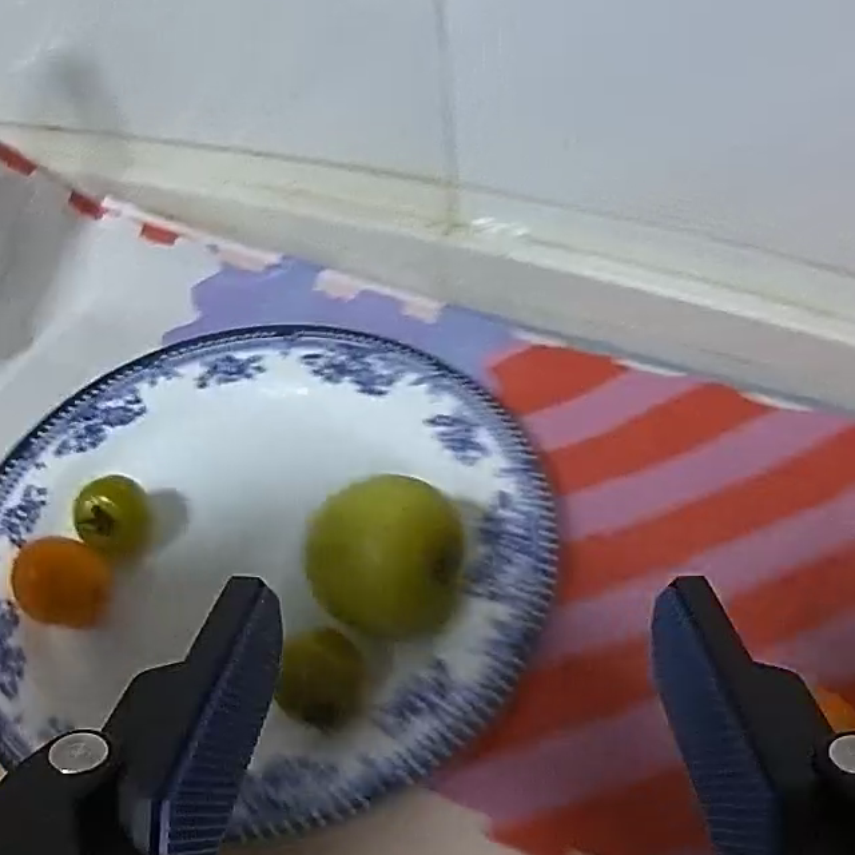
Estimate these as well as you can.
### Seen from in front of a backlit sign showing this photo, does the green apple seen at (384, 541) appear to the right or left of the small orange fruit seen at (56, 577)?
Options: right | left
right

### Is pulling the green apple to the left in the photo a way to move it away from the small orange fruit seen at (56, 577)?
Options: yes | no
no

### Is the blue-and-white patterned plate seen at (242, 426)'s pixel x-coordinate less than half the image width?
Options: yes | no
yes

